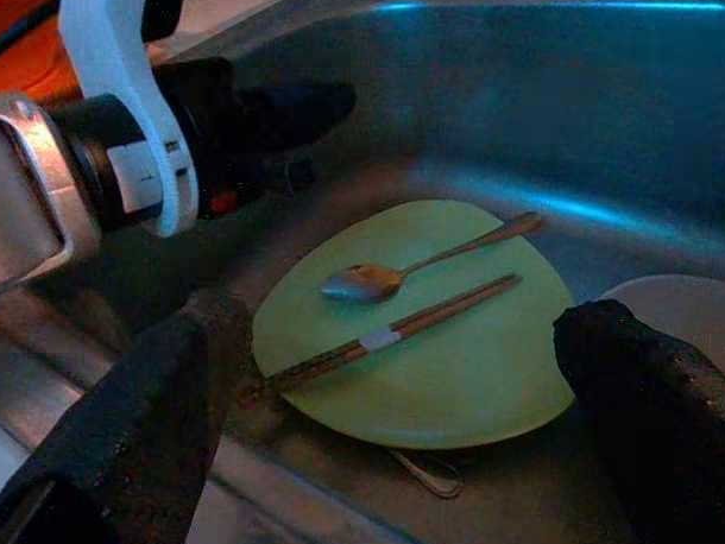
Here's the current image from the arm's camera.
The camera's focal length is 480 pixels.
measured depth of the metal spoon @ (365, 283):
35.5 cm
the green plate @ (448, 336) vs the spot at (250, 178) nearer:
The spot at (250, 178)
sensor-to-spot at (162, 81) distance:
17.2 cm
